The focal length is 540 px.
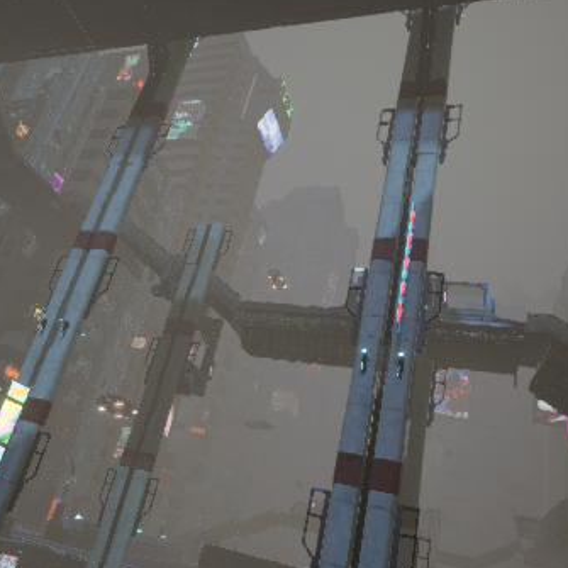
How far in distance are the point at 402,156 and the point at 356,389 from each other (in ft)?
36.2

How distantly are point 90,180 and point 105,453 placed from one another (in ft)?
120

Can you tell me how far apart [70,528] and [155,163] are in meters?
49.0

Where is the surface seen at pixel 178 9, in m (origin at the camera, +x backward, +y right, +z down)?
(-30.60, -5.99, -15.28)

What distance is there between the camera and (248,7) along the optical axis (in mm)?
29699

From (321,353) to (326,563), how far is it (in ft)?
62.9

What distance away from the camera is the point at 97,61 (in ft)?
201

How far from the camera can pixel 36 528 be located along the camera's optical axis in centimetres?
5427

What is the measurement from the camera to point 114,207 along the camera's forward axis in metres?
28.3

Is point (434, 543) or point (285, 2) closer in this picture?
point (285, 2)

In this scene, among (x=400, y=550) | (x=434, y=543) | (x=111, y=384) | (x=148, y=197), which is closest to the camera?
(x=400, y=550)

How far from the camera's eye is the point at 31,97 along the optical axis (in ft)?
190

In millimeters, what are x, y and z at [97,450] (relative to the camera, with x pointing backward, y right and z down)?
(-66604, -23793, 21126)

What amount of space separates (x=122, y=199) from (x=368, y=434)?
1764 cm

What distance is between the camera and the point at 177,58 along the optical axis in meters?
33.3

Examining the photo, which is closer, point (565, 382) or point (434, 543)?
point (565, 382)

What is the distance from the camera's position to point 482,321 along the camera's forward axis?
32.8 m

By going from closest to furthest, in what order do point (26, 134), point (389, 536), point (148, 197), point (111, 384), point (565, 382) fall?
point (389, 536) < point (565, 382) < point (26, 134) < point (111, 384) < point (148, 197)

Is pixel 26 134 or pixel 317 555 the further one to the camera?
pixel 26 134

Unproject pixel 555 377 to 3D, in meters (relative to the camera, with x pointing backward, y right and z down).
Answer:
(-31.03, 14.98, 5.27)

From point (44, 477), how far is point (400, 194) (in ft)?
179

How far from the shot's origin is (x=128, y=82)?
213 feet

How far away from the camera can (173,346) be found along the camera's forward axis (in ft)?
118
